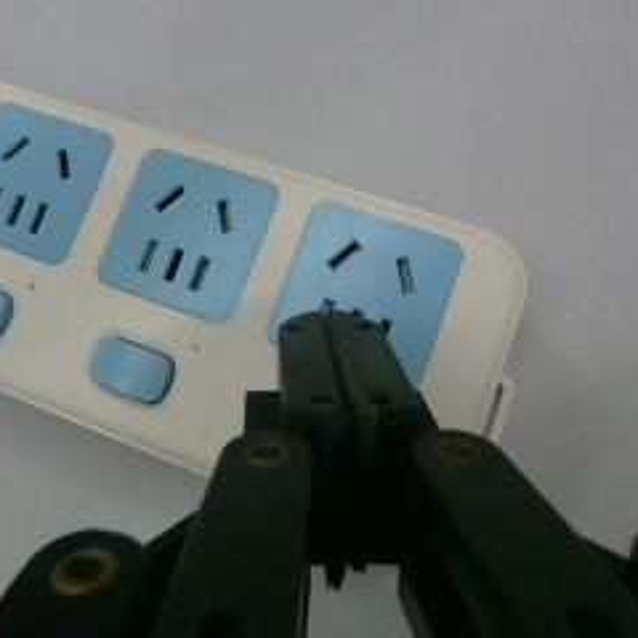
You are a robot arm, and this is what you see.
* **the switch at (131, 368) longest dimension (cm):** 1.9
* **the switch at (131, 368) real width (cm):** 1.1
* **depth of the power strip (cm):** 13.3
* **measured distance the switch at (131, 368) to the power strip at (70, 251) (cm):** 3.2
* **depth reading for the switch at (131, 368) (cm):** 12.5
